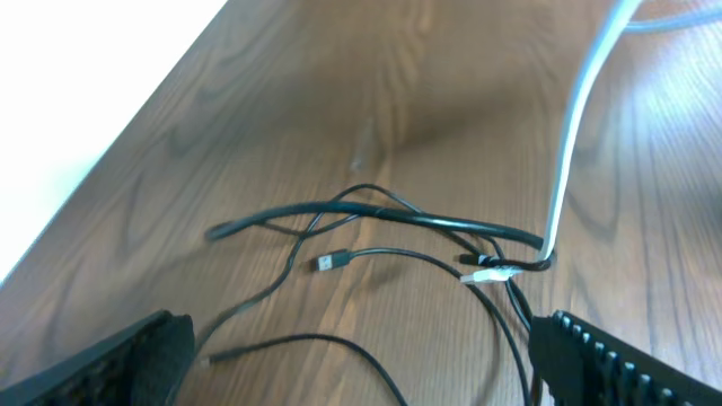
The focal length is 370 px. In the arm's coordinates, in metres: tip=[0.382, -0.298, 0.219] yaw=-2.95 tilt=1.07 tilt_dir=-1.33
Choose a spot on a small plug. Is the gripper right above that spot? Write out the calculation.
Small plug: pixel (336, 258)
Spot straight below the gripper: below the image
Gap right in the image ≈ -0.042 m
Gap up in the image ≈ 0.129 m
Image right, in the arm's axes = (cos(yaw), sin(yaw)) = (cos(-2.95), sin(-2.95)) = (-0.982, -0.190)
Image up, in the arm's axes = (-sin(yaw), cos(yaw)) = (0.190, -0.982)
Move = gap right × image right + gap up × image up = -0.042 × (-0.982, -0.190) + 0.129 × (0.190, -0.982) = (0.066, -0.119) m
Goal = tip + move = (0.382, -0.298) + (0.066, -0.119) = (0.448, -0.417) m
Distance to move = √(0.066² + (-0.119)²) = 0.136 m
Lined up (within 0.02 m)? 0.136 ≥ 0.02, so no
